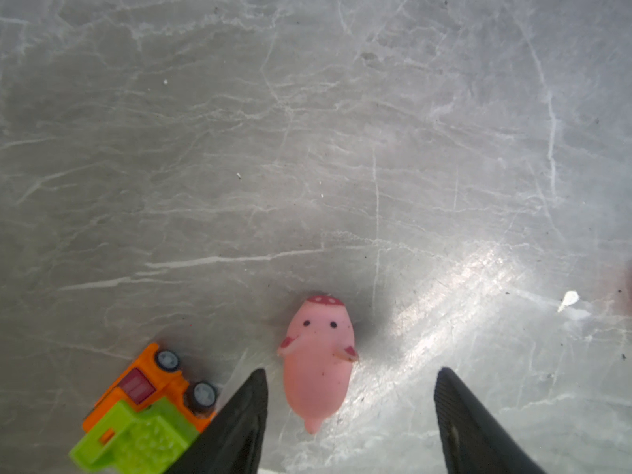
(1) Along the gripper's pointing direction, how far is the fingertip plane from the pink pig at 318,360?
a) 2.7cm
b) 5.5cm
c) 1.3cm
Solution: c)
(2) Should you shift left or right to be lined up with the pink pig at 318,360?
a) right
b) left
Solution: b)
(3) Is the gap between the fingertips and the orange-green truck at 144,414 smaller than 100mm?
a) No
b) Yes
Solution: b)
